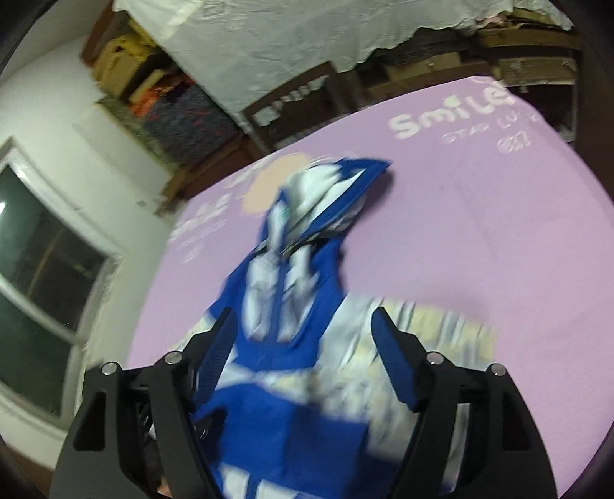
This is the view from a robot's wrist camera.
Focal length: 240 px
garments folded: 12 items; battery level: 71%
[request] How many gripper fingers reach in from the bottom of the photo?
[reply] Two
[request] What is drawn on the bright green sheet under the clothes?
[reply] The sheet is light purple rather than green, and it has white lettering and a pale round shape on it.
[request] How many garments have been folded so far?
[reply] 12 items
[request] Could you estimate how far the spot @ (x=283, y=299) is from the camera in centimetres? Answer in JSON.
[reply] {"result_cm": 24.3}
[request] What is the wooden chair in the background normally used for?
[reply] It is normally used for sitting on.
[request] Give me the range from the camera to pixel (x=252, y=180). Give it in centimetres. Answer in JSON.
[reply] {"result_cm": 48.7}
